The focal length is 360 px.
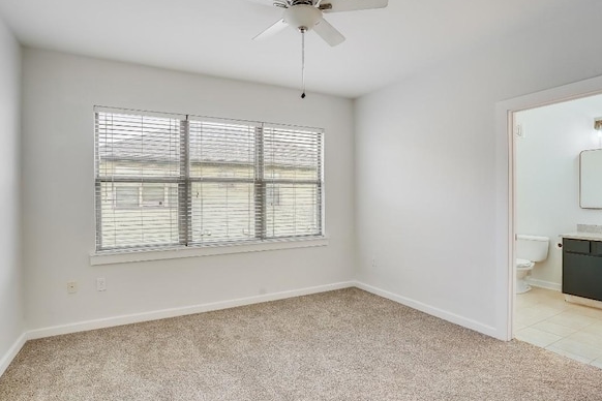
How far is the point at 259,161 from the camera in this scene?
4172 mm

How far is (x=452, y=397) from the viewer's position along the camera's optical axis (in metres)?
2.16

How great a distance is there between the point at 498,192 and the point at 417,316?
1465mm

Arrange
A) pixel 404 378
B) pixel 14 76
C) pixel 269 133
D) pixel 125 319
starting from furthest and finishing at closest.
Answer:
pixel 269 133 > pixel 125 319 > pixel 14 76 > pixel 404 378

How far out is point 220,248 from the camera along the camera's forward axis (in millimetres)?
3877

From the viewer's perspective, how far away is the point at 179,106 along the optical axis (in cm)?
369

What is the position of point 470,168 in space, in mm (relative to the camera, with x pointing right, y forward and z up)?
(1558, 3244, 292)

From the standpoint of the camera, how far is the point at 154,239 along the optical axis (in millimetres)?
3631

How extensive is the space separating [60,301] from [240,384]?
198 cm

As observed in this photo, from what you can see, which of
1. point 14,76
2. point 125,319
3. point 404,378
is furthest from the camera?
point 125,319

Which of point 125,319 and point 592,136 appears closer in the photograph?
point 125,319

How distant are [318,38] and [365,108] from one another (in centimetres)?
178

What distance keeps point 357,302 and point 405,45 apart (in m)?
2.72

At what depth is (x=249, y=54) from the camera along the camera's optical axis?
3232 millimetres

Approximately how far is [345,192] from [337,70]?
164 centimetres

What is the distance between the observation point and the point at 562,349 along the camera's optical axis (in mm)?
2822

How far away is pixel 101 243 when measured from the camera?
11.2 feet

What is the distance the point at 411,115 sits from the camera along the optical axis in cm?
386

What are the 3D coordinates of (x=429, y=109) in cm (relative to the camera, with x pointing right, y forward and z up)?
(133, 364, 95)

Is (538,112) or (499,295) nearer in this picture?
(499,295)

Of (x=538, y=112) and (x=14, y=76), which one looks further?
(x=538, y=112)

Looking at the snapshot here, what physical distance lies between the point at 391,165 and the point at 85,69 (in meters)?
3.26

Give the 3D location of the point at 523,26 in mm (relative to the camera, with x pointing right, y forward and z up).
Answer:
(1725, 2712, 1349)
